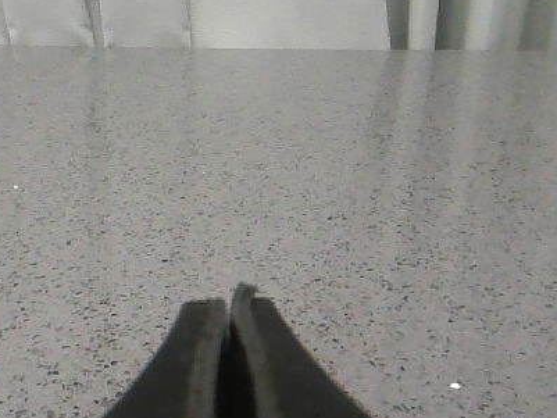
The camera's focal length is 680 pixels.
- What's farther from the viewpoint: pixel 314,177 or pixel 247,365?
- pixel 314,177
- What's farther from the viewpoint: pixel 42,404 or pixel 31,331?
- pixel 31,331
- What's farther from the viewpoint: pixel 240,320 or pixel 120,406?
- pixel 240,320
- camera to pixel 20,232 distance pls
- about 31.9 cm
- How far apart, point to point, are pixel 42,404 and pixel 240,320?
- about 13.6 cm
- Distance between pixel 31,331 and pixel 120,406 please
- about 18.7 cm
